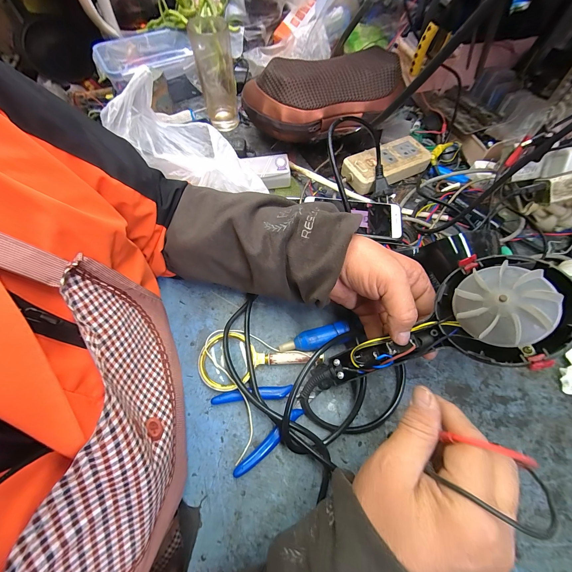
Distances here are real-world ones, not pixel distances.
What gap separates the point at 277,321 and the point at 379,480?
207 mm

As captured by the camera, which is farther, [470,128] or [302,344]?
[470,128]

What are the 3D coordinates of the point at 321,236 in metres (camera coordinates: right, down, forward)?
(0.034, -0.047, 0.241)

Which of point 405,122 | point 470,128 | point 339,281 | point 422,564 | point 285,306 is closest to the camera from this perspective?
point 422,564

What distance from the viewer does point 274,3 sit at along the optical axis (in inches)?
20.64

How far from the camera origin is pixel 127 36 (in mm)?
644

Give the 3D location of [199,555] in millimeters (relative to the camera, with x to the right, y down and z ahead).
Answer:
(-81, 251, 237)

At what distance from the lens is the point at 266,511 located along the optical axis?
9.93 inches

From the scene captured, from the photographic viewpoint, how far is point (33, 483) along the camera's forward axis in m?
0.14

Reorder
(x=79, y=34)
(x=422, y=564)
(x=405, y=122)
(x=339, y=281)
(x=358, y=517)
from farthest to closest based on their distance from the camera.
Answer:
(x=79, y=34)
(x=405, y=122)
(x=339, y=281)
(x=358, y=517)
(x=422, y=564)

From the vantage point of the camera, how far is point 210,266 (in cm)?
29.8

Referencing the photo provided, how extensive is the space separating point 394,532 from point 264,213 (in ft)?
0.88

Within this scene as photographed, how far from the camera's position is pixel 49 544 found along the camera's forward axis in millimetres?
132

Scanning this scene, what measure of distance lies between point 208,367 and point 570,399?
1.433 feet

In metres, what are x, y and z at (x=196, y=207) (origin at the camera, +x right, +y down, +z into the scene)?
(-0.099, -0.087, 0.284)

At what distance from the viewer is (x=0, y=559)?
0.12 m

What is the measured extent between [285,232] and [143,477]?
0.21 metres

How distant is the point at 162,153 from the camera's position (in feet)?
1.12

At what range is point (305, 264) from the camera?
0.829 feet

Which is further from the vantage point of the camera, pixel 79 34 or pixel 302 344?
pixel 79 34

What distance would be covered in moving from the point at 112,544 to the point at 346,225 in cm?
28.4

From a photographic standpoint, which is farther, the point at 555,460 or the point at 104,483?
the point at 555,460

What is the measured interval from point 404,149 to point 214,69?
418 mm
